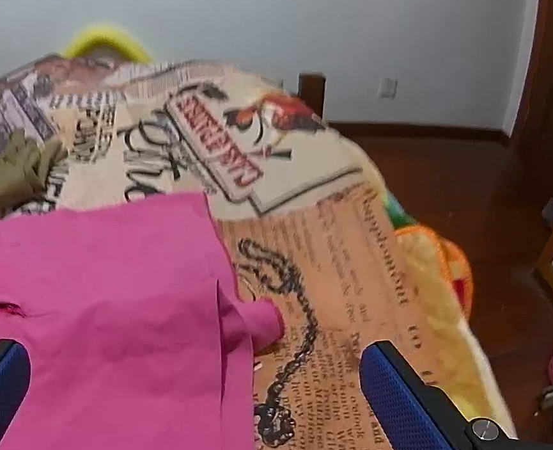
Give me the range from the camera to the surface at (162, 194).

432 mm

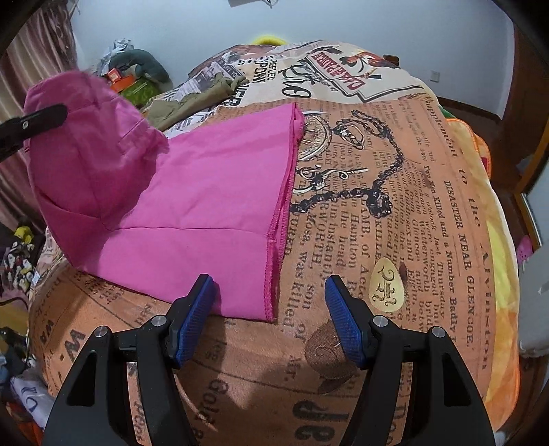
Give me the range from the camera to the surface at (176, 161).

202 mm

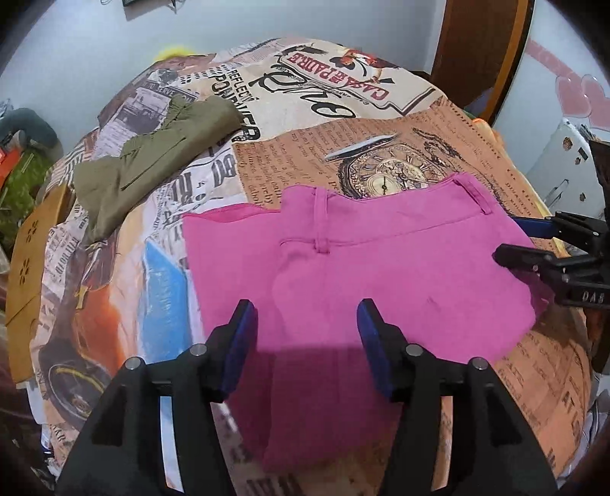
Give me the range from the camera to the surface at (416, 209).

174 mm

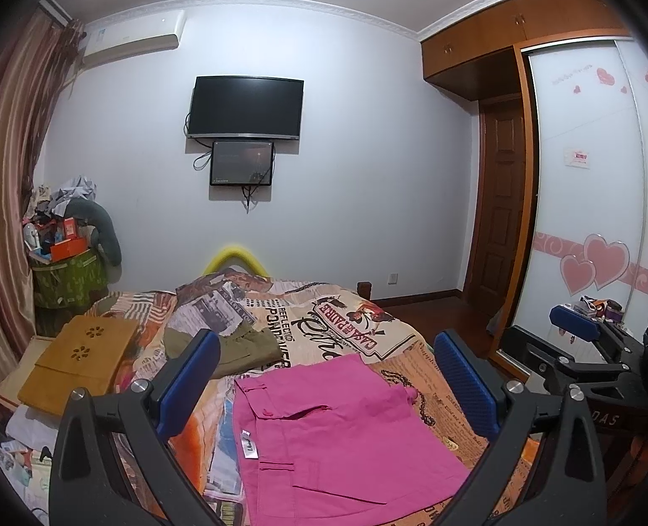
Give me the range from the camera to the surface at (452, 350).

95 mm

